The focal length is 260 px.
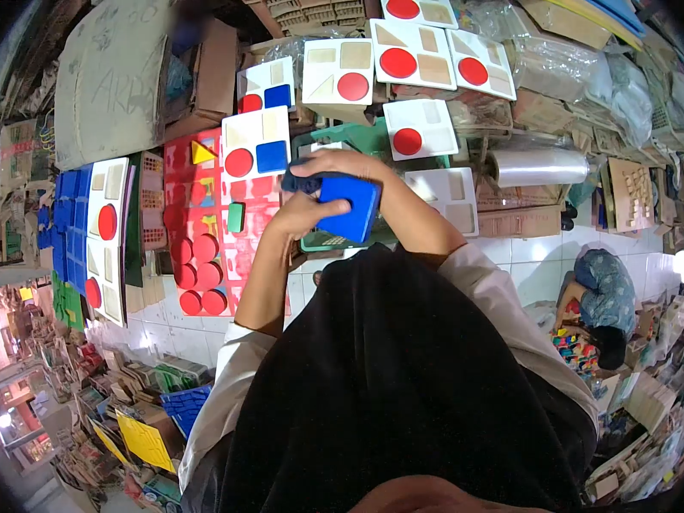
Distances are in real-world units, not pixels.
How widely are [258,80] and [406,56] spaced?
19.26 inches

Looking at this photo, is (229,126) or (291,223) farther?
(229,126)

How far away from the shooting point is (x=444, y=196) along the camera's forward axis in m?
0.719

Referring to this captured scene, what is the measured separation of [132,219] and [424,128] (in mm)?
872

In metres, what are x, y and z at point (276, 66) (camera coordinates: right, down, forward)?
(-0.213, -0.619, 0.673)

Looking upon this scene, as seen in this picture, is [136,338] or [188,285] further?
[136,338]

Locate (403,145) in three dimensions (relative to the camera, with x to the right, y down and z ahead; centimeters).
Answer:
(18.5, -33.5, 73.3)

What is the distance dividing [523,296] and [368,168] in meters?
1.497

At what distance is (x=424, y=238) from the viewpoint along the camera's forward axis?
34.3 cm

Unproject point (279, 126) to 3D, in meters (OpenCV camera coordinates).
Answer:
(-0.177, -0.369, 0.666)

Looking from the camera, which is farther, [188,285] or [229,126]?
[188,285]

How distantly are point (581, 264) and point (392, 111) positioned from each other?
1.334 m

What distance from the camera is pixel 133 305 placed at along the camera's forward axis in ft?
4.690

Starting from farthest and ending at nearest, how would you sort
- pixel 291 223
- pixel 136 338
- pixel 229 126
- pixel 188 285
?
1. pixel 136 338
2. pixel 188 285
3. pixel 229 126
4. pixel 291 223

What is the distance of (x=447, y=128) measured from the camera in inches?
27.34

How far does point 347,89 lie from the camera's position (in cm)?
61.5

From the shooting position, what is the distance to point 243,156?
682 mm

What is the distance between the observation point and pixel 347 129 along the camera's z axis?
2.725 ft

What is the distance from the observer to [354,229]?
359mm

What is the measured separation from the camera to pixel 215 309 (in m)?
0.791

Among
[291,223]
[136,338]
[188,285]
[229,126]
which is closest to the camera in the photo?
[291,223]

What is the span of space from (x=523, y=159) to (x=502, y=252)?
0.650 metres

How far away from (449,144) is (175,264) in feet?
3.118
